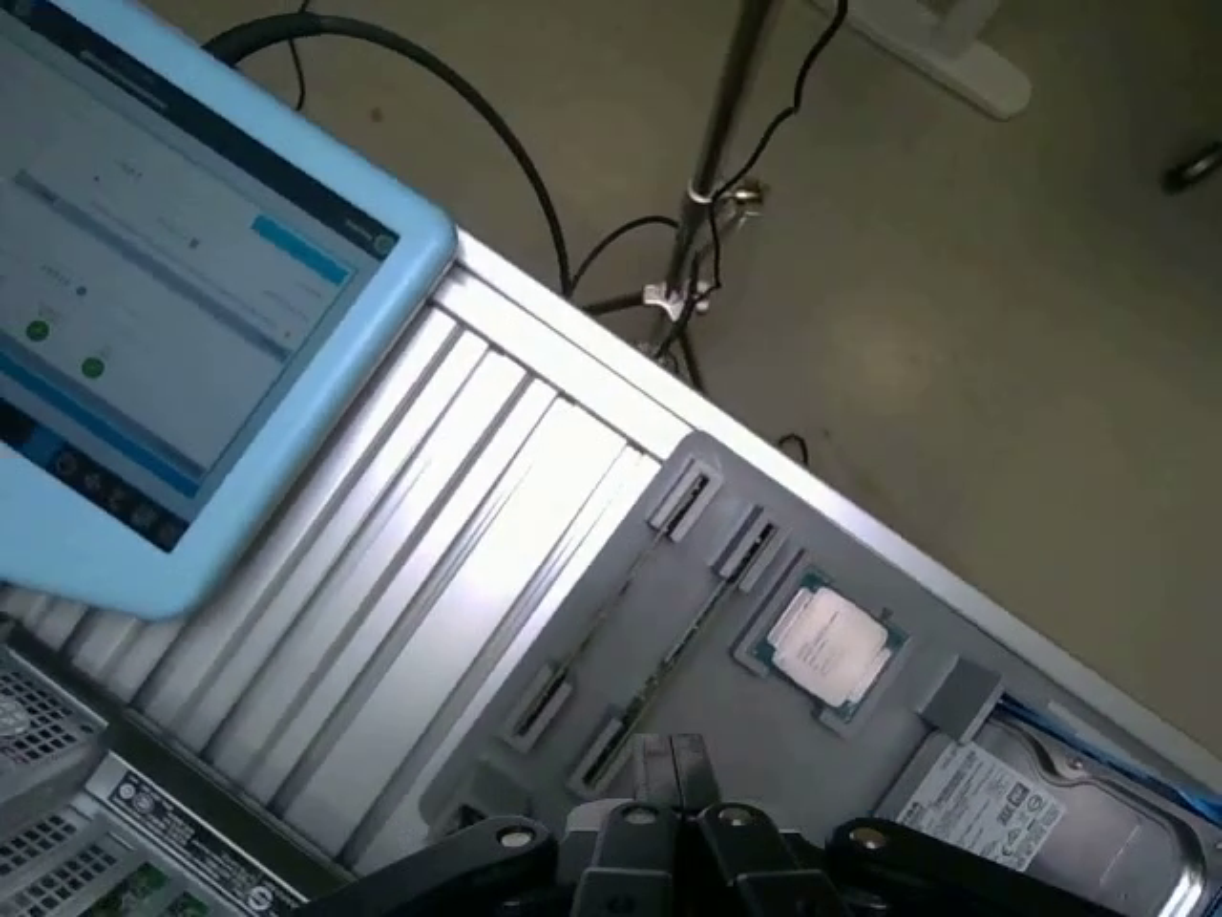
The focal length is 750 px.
Suppose a toss meant for the light-blue-framed tablet screen at x=174, y=287 hit the ram at x=674, y=652 instead. Did it go wide to the left or right of the target, as seen by the camera?
[A] right
[B] left
=> [A]
If the camera panned left, would the silver hard drive at x=1005, y=803's distance from the centre of the view grow?
[A] yes
[B] no
=> [A]
If the light-blue-framed tablet screen at x=174, y=287 were moved halfway toward the square silver processor at x=823, y=644, would it then be left of the square silver processor at x=823, y=644 in the camera's view?
[A] yes
[B] no
=> [A]
If the image is given a quarter turn counterclockwise, would the square silver processor at x=823, y=644 end up below or above the ribbed aluminium worktop at x=478, y=480?
[A] above
[B] below
=> [A]
If the silver hard drive at x=1005, y=803 were knocked straight sideways toward the farther of the photo's left and right edges, which edge would it head for, right or left?
[A] left
[B] right
=> [A]
